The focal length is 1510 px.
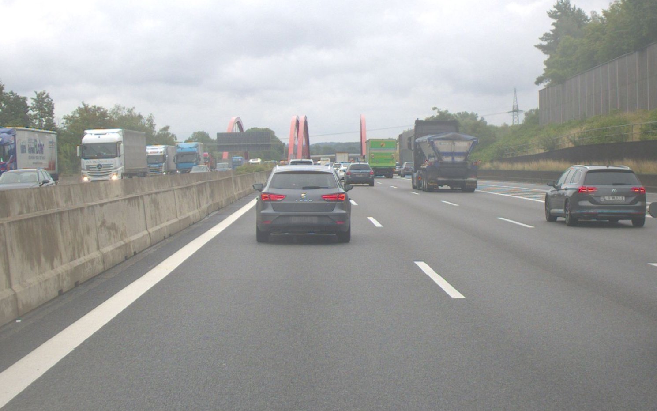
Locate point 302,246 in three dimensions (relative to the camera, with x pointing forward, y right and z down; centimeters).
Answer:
(2596, -44, 71)

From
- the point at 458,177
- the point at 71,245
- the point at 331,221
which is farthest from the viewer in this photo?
the point at 458,177

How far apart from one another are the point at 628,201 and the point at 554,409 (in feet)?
80.1

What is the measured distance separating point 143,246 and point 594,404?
14.3 metres

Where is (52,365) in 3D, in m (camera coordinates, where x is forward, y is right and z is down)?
(11.09, -2.02, 1.17)

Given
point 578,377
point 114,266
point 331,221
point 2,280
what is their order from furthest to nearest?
point 331,221 > point 114,266 > point 2,280 > point 578,377

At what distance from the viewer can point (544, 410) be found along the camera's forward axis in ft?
30.3

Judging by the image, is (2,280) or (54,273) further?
(54,273)

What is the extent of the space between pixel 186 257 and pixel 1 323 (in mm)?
10486

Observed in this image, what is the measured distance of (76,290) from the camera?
1678 cm

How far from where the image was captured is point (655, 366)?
37.6ft

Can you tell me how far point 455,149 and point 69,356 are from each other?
62.3m

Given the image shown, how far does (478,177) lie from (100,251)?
5551 centimetres

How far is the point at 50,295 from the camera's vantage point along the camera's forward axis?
15.3 meters

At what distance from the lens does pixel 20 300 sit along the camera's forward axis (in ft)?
45.5

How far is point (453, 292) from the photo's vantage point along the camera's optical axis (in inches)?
687

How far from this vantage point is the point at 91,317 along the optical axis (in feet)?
47.6

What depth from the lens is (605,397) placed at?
32.5 feet

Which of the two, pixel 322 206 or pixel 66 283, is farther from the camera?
pixel 322 206

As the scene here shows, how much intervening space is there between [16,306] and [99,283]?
185 inches

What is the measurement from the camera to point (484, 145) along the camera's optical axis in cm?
7333

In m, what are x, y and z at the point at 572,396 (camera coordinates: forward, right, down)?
(9.92, 1.60, 1.24)

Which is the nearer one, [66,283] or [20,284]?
[20,284]
